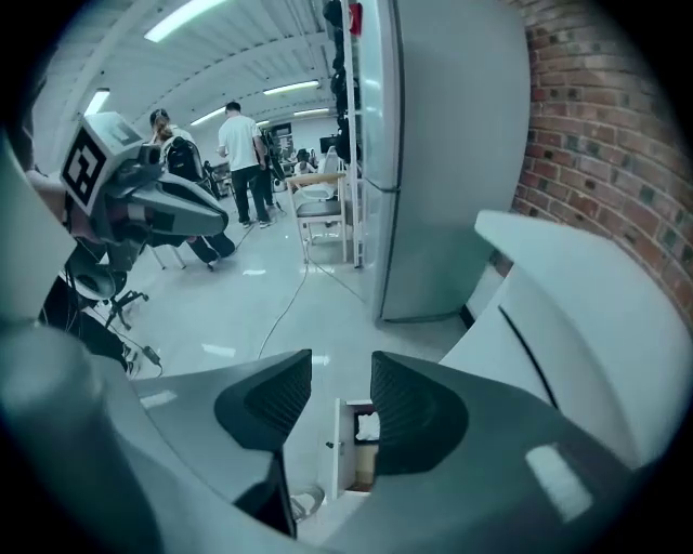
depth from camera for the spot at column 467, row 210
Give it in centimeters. 46.7cm
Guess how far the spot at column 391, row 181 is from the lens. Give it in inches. 16.4in
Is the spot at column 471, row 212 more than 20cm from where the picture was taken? yes
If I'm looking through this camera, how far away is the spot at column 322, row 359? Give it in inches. 28.3in
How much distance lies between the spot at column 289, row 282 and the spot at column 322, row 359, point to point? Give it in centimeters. 63.0cm
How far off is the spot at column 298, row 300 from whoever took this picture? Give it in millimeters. 1028mm
